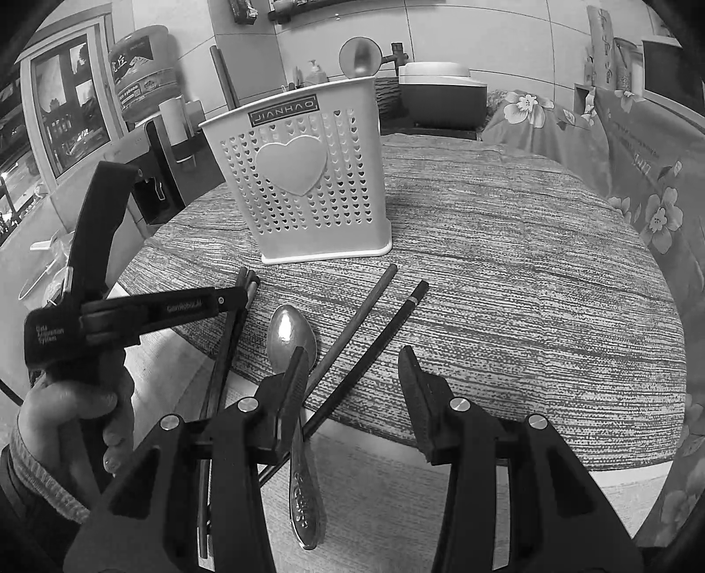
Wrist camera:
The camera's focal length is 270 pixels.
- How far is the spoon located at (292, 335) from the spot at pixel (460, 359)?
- 11.1cm
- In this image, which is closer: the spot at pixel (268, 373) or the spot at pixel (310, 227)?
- The spot at pixel (268, 373)
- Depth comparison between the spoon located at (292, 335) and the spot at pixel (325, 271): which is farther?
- The spot at pixel (325, 271)
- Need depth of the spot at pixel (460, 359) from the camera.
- 15.9cm
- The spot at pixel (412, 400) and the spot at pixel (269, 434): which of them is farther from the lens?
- The spot at pixel (412, 400)
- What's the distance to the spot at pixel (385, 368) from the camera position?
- 16.6cm
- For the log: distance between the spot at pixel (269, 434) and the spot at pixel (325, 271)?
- 18.5cm
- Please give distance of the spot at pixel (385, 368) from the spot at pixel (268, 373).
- 8.1cm
